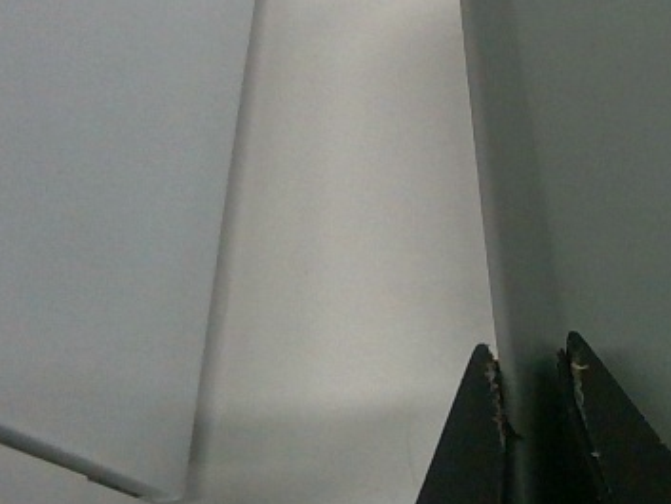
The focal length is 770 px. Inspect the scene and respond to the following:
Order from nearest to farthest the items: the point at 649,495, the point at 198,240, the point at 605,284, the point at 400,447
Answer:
the point at 649,495, the point at 605,284, the point at 400,447, the point at 198,240

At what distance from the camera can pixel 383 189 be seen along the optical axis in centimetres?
20.2

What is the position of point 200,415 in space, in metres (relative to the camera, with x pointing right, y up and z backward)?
(-0.032, -0.039, -0.193)

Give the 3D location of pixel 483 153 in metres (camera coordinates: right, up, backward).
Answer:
(0.023, 0.016, -0.120)

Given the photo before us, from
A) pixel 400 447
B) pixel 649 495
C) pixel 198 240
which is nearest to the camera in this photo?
pixel 649 495

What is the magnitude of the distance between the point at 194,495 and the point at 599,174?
119 mm

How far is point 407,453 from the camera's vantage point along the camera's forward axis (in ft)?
0.53

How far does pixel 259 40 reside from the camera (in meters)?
0.25

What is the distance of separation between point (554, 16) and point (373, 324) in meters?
0.08

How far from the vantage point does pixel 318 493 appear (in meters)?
0.17

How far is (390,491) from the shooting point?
6.06 inches

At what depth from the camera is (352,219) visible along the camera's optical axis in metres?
0.20

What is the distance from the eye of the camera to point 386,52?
22.4cm

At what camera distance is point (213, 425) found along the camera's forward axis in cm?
19.1

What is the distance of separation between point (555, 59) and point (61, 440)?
106 millimetres

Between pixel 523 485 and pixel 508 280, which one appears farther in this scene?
pixel 508 280

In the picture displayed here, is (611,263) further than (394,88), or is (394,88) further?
(394,88)

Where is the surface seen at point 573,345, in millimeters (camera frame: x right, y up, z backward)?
(27, -11, -84)

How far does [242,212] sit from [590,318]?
0.13 m

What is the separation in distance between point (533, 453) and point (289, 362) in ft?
0.35

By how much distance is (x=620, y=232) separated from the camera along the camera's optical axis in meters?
0.11

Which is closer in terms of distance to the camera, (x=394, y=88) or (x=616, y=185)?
(x=616, y=185)

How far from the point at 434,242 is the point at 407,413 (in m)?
0.04
